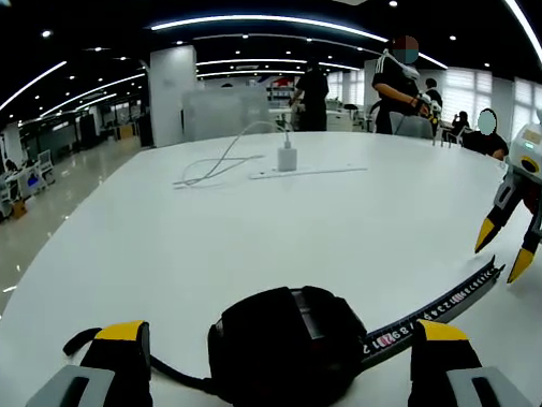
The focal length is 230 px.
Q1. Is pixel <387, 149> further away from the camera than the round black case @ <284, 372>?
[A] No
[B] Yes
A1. B

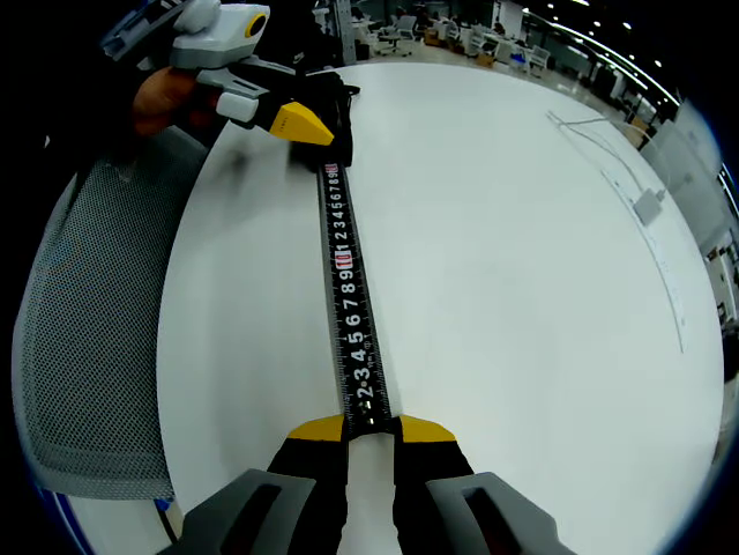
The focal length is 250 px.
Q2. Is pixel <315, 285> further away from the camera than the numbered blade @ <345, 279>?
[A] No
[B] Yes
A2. B

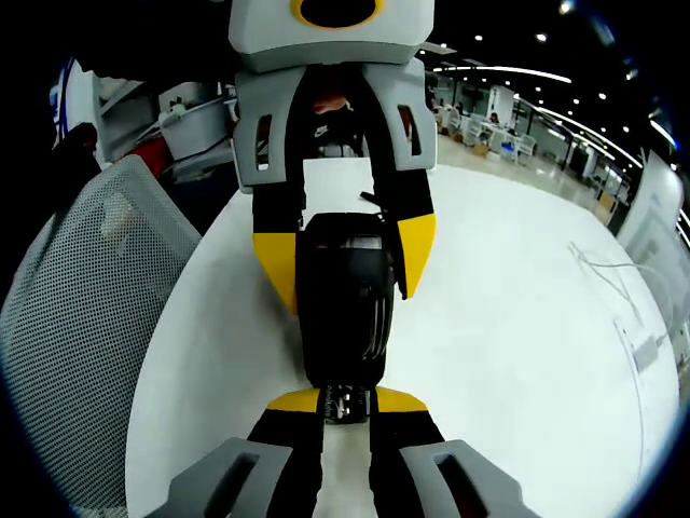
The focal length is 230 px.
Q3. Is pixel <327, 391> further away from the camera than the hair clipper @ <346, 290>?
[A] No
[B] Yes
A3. B

